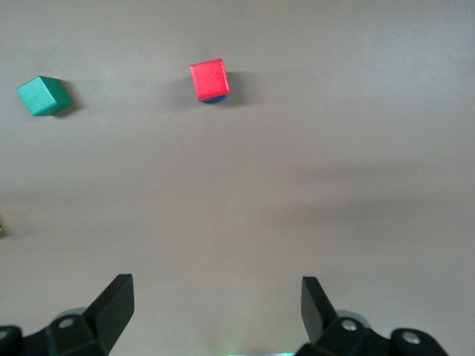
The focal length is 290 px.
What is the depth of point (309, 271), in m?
0.609
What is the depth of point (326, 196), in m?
0.571
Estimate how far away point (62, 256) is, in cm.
59.1
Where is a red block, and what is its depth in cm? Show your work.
Pixel: (208, 78)
Edges: (194, 85), (227, 77)
Size in pixels = sqrt((227 - 194)^2 + (85 - 77)^2) = 34 px
True size: about 5.1 cm
Depth = focal length * true size / size in pixels = 290 * 5.1 / 34 = 43.5 cm
